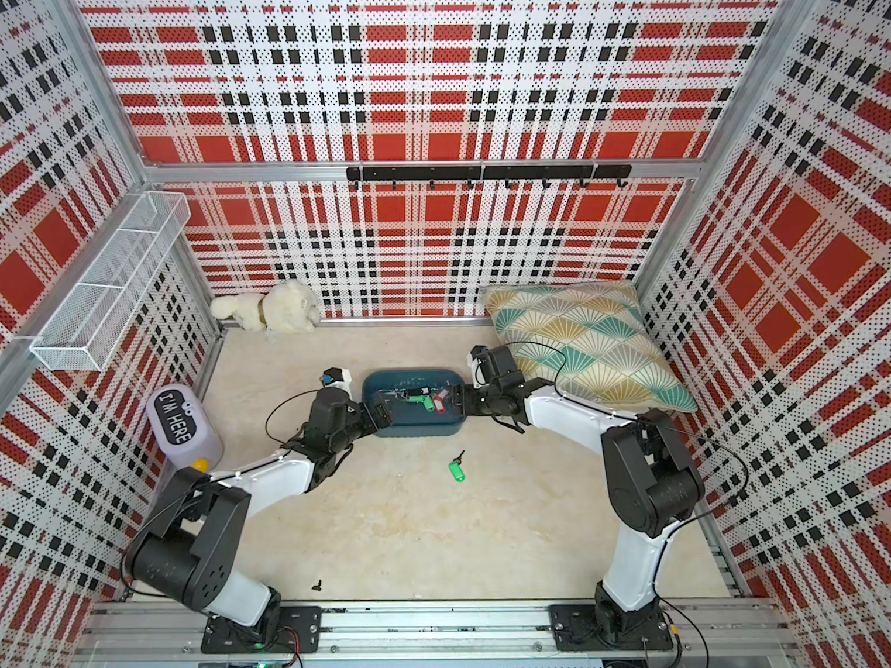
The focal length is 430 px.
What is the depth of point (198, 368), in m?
1.188
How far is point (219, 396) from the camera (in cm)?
109.7
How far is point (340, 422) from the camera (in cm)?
72.8
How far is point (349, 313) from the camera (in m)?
1.291
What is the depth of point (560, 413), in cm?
62.9
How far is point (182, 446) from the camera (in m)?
0.873
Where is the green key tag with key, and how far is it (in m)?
(454, 465), 0.954 m
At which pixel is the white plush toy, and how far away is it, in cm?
(288, 307), 114.1 cm
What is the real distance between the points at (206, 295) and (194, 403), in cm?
37.4
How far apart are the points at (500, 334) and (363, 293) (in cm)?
41.4
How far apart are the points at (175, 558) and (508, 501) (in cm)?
65.1
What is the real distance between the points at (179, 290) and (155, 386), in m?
0.268
